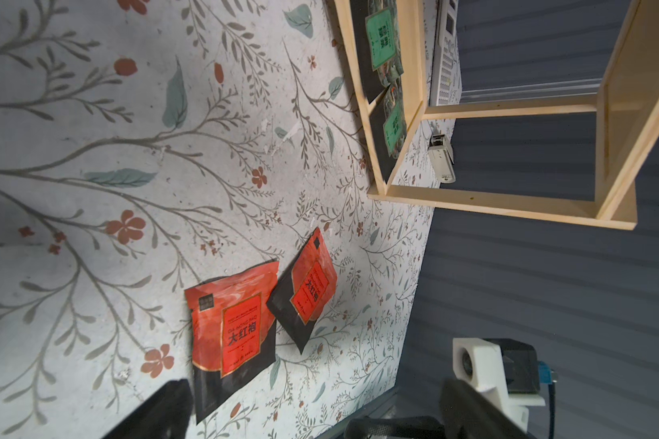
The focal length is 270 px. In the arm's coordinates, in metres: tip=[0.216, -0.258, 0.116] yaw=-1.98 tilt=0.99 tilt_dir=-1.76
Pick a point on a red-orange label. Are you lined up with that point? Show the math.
Red-orange label: pixel (242, 315)
Where the gripper would land if lowered vertically: (159, 307)
Gap right in the picture: about 0.052 m
Gap up in the picture: about -0.029 m
Picture right, in the arm's axes = (cos(yaw), sin(yaw)) = (cos(-1.98), sin(-1.98)) = (-0.398, -0.917)
Picture up, in the arm's axes = (-sin(yaw), cos(yaw)) = (0.917, -0.398)
Move = gap right * picture right + gap up * picture up = 0.052 * (-0.398, -0.917) + (-0.029) * (0.917, -0.398) = (-0.047, -0.036) m
New position = tip + move = (0.216, -0.258) + (-0.047, -0.036) = (0.169, -0.294) m
Distance to move = sqrt((-0.047)^2 + (-0.036)^2) = 0.059 m
Lined up (within 0.02 m)? 0.059 >= 0.02, so no
